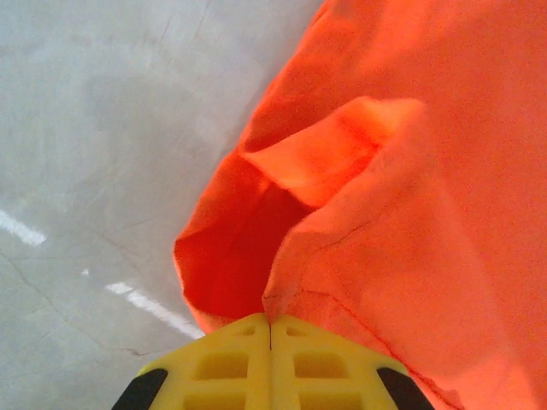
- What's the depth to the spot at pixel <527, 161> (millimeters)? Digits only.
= 168
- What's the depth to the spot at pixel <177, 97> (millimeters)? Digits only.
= 112
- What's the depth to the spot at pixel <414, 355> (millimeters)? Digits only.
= 165
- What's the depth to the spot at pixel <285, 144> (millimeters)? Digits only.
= 120
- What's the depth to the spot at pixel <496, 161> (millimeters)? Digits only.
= 162
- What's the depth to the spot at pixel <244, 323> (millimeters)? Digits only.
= 83
